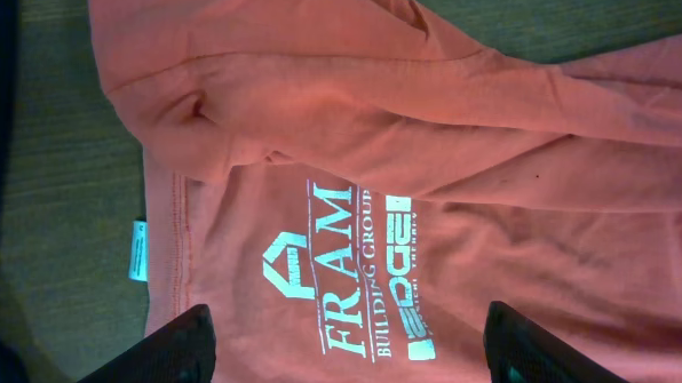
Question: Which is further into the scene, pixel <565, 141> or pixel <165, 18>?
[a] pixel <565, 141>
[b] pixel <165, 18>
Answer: a

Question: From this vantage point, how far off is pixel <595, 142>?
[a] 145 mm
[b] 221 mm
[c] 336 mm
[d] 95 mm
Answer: b

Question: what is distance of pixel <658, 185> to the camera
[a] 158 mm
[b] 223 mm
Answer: b

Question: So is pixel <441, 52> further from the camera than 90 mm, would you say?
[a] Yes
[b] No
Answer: a

